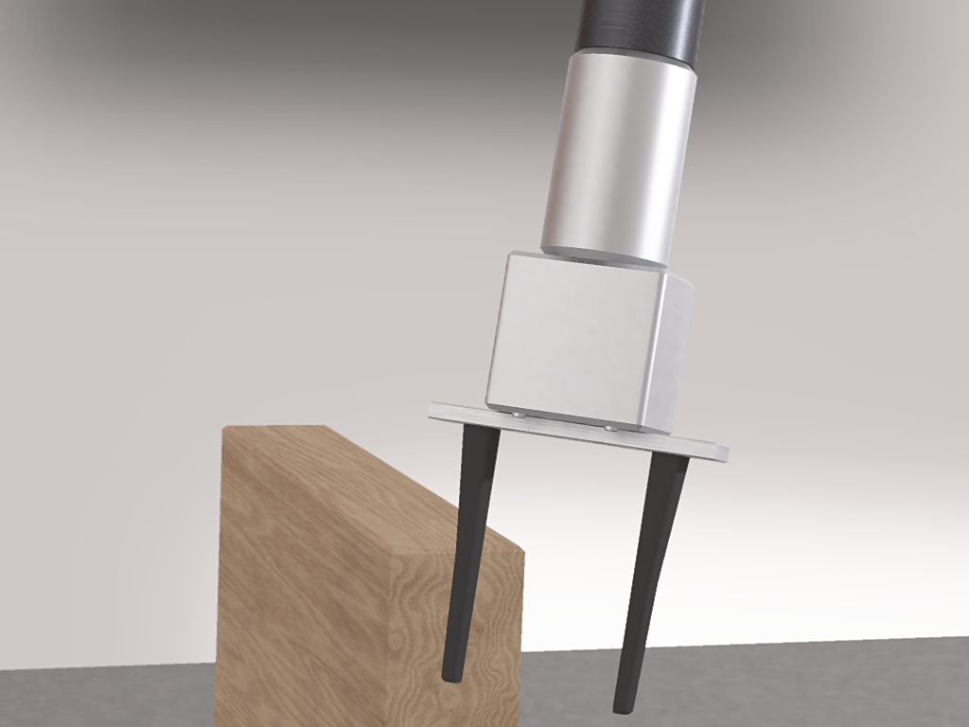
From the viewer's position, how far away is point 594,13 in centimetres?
89.1

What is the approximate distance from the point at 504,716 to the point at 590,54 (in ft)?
3.930

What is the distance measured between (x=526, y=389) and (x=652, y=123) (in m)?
0.101

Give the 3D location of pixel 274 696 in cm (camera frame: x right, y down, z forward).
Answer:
(-19.3, 30.6, 235.4)

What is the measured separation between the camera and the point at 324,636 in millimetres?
2177

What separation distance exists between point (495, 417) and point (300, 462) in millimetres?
1481

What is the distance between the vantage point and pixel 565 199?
886 mm

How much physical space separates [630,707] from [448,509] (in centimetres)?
127.8

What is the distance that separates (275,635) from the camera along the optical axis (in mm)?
2350

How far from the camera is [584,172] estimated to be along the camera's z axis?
2.893 ft

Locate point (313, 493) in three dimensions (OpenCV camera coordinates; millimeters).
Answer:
(-148, 113, 2220)

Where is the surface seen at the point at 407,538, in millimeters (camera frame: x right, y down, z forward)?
(-61, 138, 2024)

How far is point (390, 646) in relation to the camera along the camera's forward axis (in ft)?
6.512

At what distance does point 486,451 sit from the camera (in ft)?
2.961

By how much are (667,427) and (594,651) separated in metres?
4.952

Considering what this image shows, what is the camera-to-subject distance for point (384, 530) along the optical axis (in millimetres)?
2052

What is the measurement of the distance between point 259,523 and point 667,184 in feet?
5.139

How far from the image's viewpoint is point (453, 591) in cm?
90.2
